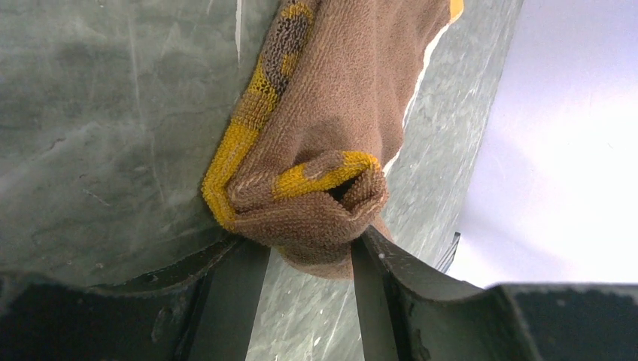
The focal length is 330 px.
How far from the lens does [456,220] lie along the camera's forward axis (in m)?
0.651

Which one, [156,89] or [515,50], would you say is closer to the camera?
[156,89]

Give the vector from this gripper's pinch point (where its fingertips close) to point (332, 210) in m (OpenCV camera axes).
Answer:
(0.011, -0.008, -0.039)

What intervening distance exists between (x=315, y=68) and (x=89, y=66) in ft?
0.214

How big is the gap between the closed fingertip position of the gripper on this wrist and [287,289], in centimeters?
5.9

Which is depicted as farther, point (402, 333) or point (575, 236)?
point (575, 236)

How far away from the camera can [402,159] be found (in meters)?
0.279

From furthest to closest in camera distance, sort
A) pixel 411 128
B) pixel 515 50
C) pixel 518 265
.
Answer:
pixel 518 265 > pixel 515 50 > pixel 411 128

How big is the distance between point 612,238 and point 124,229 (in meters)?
0.753

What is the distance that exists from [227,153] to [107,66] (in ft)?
0.138

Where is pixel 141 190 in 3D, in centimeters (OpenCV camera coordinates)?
(-5.4, 0.2, 9.8)

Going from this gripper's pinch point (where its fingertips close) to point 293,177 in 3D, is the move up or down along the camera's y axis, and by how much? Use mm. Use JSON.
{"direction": "up", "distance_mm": 19}

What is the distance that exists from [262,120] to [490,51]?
448 mm

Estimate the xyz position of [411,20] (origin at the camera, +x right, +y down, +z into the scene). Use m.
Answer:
(0.050, -0.086, 0.170)

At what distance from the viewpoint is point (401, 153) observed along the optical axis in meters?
0.273

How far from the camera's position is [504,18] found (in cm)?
45.0

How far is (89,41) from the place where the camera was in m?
0.077

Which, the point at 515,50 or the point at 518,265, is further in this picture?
the point at 518,265

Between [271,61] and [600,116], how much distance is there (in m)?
0.655

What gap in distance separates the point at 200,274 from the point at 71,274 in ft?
0.134

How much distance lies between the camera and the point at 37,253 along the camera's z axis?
3.20 inches

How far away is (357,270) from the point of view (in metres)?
0.120

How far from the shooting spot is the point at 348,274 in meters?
0.149

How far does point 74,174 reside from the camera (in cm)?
8.3

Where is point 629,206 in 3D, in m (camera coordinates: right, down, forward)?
(0.528, 0.040, 0.545)

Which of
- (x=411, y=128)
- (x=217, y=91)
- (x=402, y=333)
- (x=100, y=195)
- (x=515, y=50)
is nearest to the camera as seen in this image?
(x=402, y=333)

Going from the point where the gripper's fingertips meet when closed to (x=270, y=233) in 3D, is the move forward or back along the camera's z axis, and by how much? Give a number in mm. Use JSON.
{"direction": "back", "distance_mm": 38}
